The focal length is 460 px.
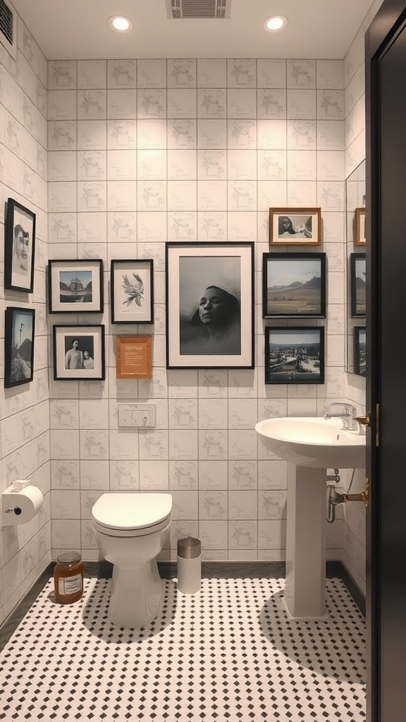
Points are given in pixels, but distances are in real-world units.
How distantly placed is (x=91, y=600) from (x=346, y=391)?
1.75 meters

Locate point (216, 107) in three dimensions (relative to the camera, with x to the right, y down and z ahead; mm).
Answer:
(71, -1385, 2531)

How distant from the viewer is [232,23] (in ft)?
7.30

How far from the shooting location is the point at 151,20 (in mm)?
2199

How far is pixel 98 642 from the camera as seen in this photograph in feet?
6.76

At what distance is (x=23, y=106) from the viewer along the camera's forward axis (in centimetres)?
222

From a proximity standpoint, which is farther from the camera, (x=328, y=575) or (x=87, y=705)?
(x=328, y=575)

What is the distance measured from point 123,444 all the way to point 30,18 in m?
2.17

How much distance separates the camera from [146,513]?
219 cm

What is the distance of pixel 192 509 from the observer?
8.59ft

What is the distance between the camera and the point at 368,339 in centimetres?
121

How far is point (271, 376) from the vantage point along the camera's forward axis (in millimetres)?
2572

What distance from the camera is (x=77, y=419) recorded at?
262 cm

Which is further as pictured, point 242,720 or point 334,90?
point 334,90

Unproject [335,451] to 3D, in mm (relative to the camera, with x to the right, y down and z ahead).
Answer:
(551, 376, 1922)

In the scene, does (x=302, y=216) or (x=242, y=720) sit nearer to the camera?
(x=242, y=720)

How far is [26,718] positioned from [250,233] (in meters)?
2.35

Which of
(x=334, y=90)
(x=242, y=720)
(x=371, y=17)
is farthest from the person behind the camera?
(x=334, y=90)

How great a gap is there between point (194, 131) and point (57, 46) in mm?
822

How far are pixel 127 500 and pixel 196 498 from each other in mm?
436

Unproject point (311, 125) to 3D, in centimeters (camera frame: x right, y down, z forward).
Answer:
(59, -129, 254)

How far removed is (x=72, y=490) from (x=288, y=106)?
8.04ft

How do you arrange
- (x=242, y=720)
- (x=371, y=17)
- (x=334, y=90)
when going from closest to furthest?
1. (x=242, y=720)
2. (x=371, y=17)
3. (x=334, y=90)
